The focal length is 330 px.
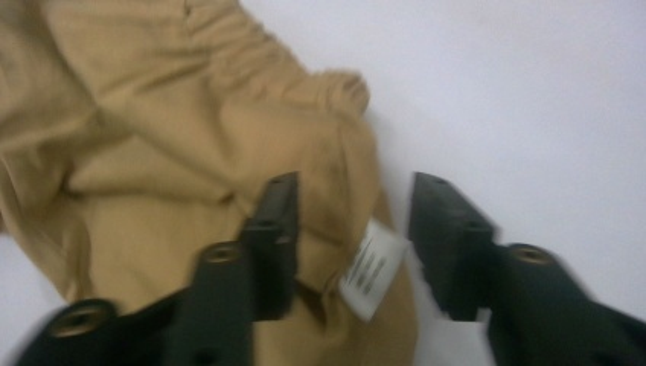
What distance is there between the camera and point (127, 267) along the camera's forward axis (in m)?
0.174

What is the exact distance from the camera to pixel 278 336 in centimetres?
13.9

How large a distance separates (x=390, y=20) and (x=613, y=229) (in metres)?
0.198

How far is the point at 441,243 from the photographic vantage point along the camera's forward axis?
78 mm

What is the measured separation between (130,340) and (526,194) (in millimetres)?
182

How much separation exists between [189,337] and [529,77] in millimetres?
243

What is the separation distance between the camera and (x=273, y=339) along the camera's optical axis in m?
0.138

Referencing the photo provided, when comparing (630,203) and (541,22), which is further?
(541,22)

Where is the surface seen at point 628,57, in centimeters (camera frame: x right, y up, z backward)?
(20.3, 8.3, -21.9)

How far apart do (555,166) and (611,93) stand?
74 millimetres

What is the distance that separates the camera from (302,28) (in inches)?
10.18

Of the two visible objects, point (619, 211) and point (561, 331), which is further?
point (619, 211)

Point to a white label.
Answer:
(369, 270)

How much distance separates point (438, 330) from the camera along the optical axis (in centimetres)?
13.3

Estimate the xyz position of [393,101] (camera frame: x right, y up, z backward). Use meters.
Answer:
(0.045, 0.052, -0.211)

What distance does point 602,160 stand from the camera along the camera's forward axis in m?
0.179

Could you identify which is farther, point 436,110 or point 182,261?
point 436,110

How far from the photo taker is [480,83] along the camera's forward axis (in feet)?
0.704
